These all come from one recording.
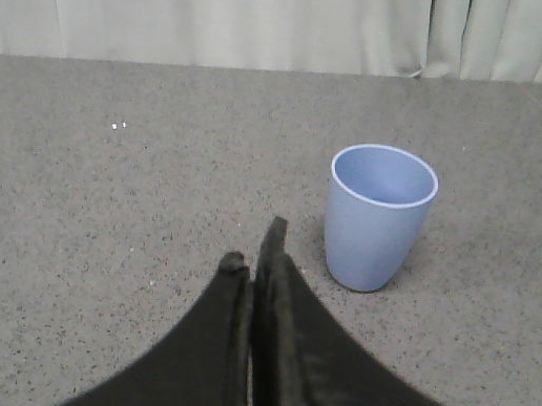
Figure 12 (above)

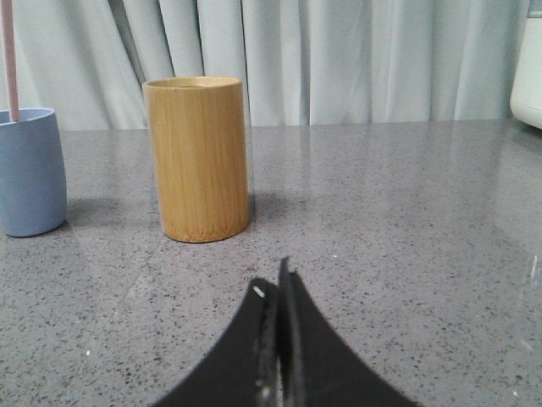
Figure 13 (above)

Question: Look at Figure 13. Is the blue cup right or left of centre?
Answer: Left

